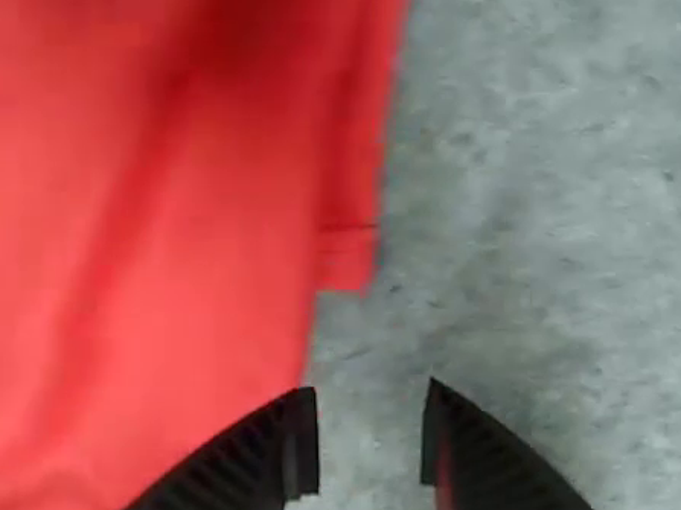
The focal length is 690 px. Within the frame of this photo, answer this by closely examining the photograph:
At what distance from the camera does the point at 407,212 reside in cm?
20.2

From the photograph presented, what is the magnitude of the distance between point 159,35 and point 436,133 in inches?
3.11

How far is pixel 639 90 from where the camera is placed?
0.189 metres

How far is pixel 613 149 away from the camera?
19.4cm

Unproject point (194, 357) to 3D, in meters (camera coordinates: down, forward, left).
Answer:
(0.032, 0.213, 0.045)

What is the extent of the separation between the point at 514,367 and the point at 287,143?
0.100m

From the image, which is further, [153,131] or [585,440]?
[585,440]

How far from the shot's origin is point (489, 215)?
20.1 cm

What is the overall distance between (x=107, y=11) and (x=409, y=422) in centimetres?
15.0

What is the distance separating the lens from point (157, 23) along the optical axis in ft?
0.611

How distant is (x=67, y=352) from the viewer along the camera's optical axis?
0.211m

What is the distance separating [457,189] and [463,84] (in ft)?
0.096

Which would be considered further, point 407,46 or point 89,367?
point 89,367

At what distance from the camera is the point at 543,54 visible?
0.187 meters

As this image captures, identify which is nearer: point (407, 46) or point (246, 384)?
point (407, 46)

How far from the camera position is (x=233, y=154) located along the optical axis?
7.58 inches

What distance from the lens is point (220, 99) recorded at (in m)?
0.189

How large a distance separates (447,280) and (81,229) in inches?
4.27

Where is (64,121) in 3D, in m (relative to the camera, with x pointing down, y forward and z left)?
(-0.037, 0.194, 0.076)

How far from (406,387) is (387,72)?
9.8 centimetres

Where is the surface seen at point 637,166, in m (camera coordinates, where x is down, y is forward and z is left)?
(-0.025, 0.195, -0.084)
